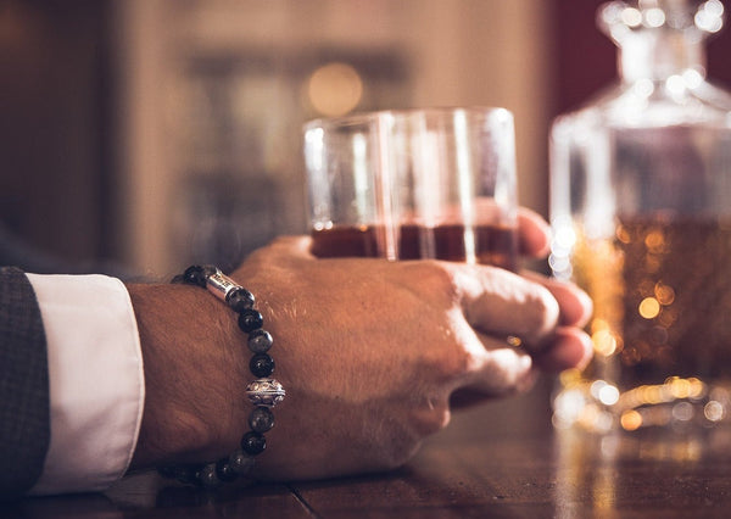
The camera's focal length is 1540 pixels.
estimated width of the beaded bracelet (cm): 6.8
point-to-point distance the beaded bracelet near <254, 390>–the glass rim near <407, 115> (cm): 13.5
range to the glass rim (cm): 60.3
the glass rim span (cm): 8.2
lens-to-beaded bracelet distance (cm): 53.4
